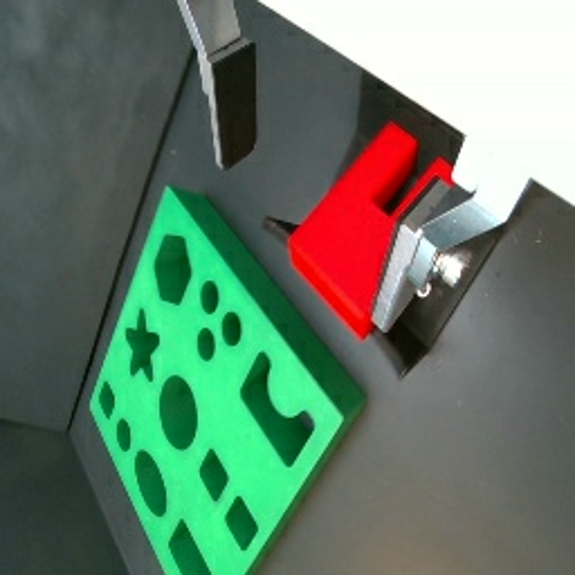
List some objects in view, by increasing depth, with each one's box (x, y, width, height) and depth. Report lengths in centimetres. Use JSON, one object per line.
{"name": "red plastic block", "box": [288, 124, 163, 215], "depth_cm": 21.5}
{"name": "green shape sorter board", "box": [90, 189, 274, 386], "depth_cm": 30.5}

